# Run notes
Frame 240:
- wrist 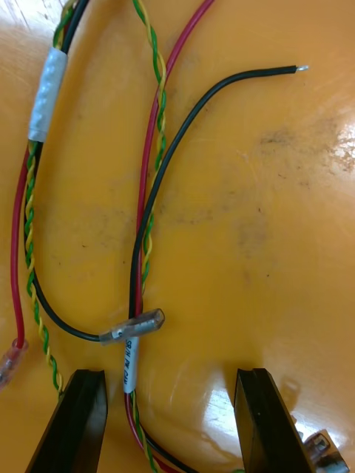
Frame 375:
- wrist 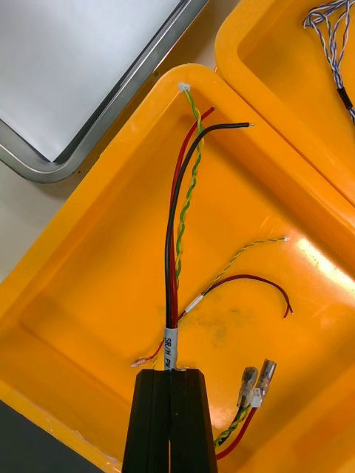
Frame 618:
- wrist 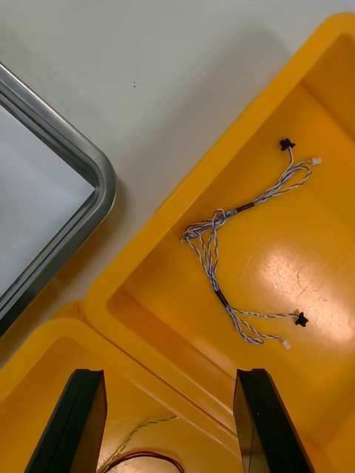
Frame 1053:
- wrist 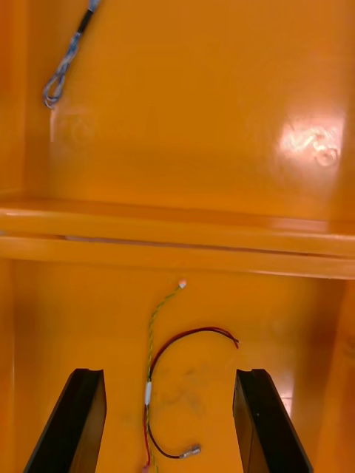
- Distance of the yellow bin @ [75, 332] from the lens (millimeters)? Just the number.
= 260
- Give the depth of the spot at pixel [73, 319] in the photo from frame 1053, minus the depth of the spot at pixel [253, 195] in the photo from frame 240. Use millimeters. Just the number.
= 172
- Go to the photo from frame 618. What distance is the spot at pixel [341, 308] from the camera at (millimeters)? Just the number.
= 310
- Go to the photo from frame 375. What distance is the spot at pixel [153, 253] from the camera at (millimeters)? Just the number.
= 282
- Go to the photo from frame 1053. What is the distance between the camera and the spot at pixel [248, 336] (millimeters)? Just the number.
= 269
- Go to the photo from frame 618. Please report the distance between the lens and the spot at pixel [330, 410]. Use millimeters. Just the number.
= 322
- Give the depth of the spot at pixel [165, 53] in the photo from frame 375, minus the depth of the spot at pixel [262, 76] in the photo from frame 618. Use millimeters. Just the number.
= -56
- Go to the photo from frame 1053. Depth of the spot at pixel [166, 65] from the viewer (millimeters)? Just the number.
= 232
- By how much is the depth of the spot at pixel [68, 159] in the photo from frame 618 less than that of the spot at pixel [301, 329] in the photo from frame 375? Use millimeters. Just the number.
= 39
